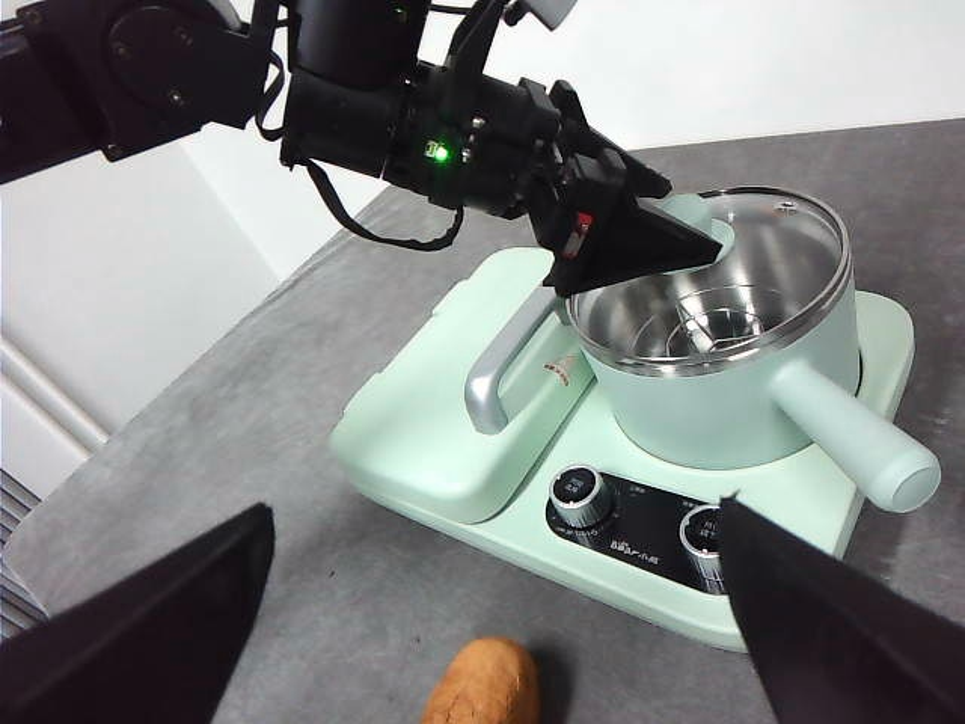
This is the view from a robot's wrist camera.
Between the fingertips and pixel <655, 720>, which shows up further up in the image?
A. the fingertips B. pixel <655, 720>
A
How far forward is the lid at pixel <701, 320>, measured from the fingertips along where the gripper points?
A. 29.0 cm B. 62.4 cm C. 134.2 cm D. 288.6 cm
A
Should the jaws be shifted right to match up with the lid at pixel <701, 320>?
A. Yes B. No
A
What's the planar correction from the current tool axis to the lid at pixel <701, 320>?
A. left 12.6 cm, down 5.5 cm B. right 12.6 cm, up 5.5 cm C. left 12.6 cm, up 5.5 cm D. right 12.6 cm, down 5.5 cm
D
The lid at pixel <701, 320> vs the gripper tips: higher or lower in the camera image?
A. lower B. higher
B
